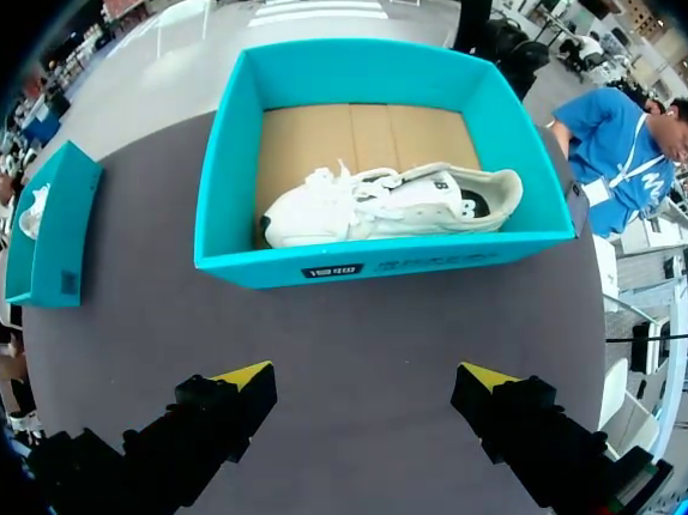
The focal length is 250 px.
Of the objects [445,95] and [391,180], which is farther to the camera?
[445,95]

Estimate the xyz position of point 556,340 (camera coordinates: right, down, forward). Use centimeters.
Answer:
(36.0, 13.7, 29.8)

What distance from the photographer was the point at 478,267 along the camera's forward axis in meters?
0.321

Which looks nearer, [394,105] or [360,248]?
[360,248]

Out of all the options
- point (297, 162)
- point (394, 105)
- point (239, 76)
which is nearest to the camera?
point (239, 76)

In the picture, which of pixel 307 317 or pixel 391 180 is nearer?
pixel 391 180

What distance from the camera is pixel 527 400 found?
5.3 cm

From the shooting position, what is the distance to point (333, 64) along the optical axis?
11.20 inches

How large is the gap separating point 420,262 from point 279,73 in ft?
1.076

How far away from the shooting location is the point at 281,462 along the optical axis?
0.817 ft

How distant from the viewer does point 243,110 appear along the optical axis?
0.859 ft

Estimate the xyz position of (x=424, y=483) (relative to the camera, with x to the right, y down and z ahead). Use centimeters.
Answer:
(11.0, 32.9, 24.3)

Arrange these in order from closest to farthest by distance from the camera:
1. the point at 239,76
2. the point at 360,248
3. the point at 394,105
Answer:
the point at 360,248
the point at 239,76
the point at 394,105

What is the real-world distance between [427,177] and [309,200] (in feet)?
0.398

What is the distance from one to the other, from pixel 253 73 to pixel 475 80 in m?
0.343

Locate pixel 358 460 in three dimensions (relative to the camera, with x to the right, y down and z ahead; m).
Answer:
(0.013, 0.268, 0.254)

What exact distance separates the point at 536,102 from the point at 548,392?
2725mm

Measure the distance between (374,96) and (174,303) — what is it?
43.9 cm

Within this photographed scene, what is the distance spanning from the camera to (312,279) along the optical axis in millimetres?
278

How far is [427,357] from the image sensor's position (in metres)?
0.291

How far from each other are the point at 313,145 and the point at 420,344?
315 millimetres

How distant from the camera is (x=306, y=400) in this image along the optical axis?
27.4cm

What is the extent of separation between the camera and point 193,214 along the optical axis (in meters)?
0.323
